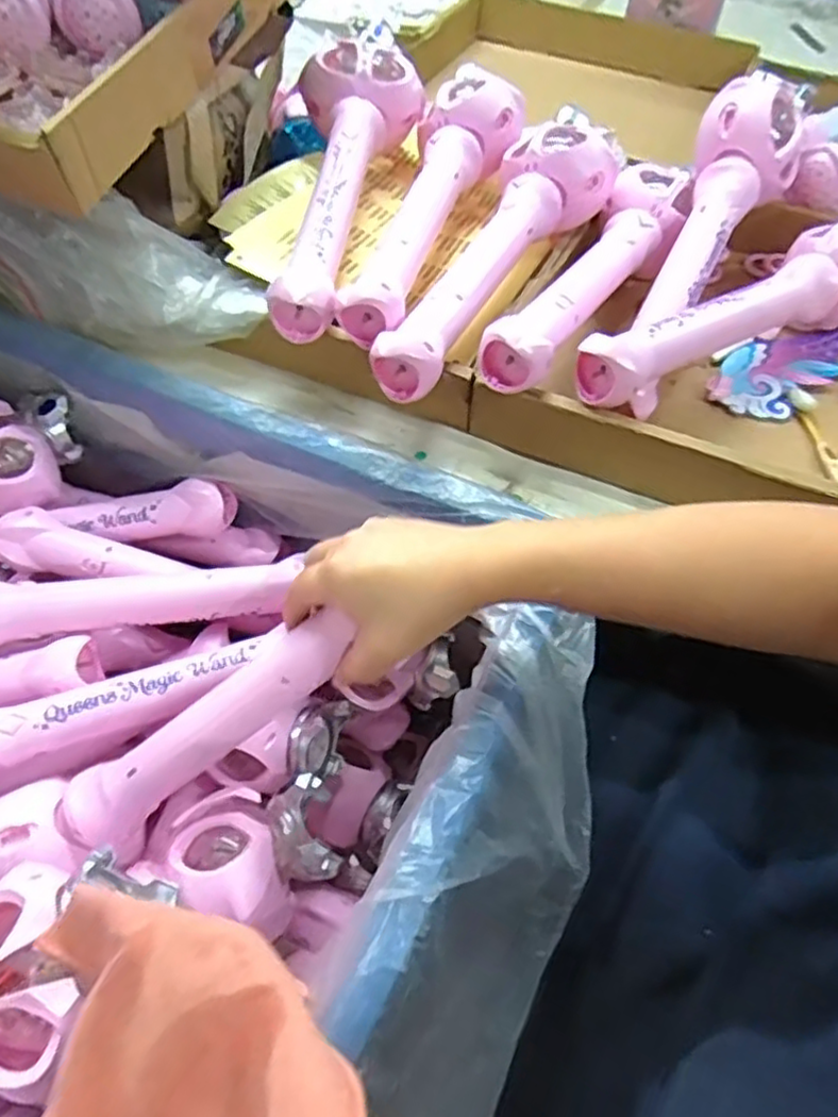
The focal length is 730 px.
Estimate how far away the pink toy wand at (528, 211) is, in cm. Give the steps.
Opposite edges: (601, 127), (382, 392)
True span ≈ 27.1 cm
Span in pixels = sqrt((601 - 382)^2 + (392 - 127)^2) = 344 px
Depth = focal length * true span / span in pixels = 730 * 27.1 / 344 = 57.5 cm
